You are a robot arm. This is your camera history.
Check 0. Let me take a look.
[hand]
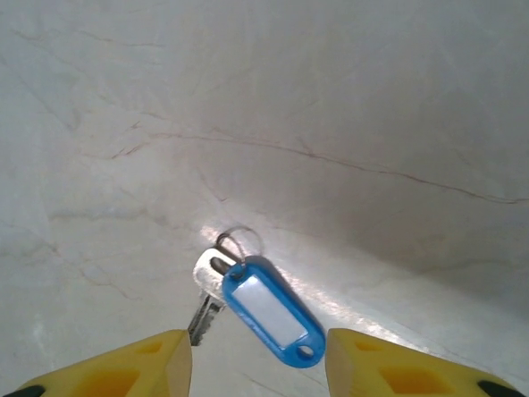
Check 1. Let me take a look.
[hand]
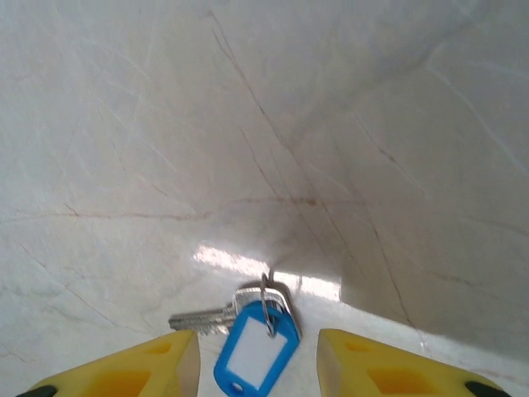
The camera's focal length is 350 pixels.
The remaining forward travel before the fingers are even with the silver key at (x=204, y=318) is 31 millimeters.
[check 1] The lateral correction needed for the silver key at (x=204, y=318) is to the left.
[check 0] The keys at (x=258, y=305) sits 45 millimeters from the gripper's fingertips.
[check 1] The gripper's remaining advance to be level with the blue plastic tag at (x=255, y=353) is 20 millimeters.
